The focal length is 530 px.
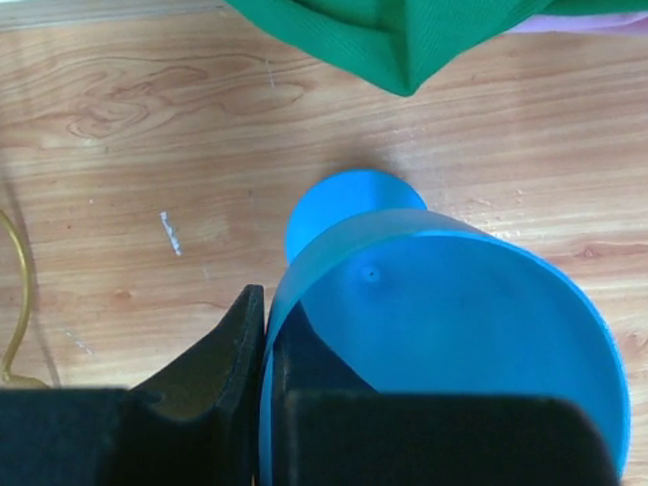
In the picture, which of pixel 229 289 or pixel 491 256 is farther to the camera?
pixel 229 289

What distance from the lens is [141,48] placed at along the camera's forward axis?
0.884 ft

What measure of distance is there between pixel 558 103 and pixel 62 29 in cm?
26.2

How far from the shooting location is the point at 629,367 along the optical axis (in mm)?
310

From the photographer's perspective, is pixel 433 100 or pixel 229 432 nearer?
pixel 229 432

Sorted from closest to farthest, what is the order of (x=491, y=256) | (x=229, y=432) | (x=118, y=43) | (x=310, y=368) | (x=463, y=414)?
(x=463, y=414) → (x=229, y=432) → (x=310, y=368) → (x=491, y=256) → (x=118, y=43)

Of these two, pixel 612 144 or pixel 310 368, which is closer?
pixel 310 368

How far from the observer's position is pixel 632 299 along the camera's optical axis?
11.85 inches

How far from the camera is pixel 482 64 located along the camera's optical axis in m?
0.273

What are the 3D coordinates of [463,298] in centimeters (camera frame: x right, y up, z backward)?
(4.2, -1.7, -16.1)

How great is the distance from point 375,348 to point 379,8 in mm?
114

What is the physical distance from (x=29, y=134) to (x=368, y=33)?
205 millimetres

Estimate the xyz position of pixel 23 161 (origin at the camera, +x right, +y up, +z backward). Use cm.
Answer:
(-16.8, 4.5, -28.2)

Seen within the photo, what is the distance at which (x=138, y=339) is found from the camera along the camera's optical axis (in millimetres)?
305

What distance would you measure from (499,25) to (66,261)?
25.3 centimetres

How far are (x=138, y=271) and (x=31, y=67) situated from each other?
0.409ft

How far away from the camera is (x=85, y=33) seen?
26.7cm

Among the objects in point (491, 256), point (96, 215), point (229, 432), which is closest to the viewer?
point (229, 432)

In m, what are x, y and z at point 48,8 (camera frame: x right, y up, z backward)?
(-0.129, 0.110, -0.235)

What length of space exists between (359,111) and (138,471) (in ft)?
0.837

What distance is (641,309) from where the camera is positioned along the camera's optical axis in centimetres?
30.2

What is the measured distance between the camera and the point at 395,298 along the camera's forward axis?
0.171 m

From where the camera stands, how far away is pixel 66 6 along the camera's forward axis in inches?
9.18
